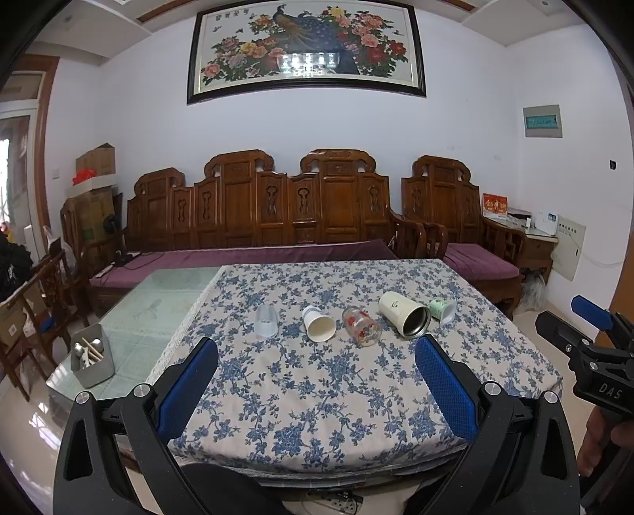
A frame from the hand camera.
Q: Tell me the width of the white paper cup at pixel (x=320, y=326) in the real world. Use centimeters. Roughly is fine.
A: 9
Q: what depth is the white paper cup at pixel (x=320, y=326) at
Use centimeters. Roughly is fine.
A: 57
